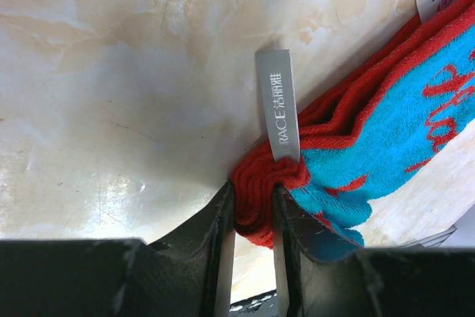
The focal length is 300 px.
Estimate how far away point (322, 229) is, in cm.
8.8
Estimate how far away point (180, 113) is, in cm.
10.9
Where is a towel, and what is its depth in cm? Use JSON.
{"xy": [377, 125], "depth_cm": 16.2}
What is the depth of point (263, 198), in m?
0.143
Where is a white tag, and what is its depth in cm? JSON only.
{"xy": [273, 62], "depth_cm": 11.2}
